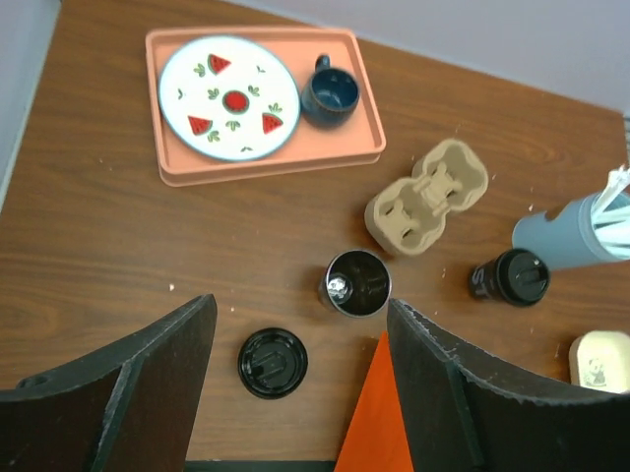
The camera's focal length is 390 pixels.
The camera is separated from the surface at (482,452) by 7 cm.
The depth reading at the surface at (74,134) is 53 cm.
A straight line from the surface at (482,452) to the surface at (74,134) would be 63 cm long.
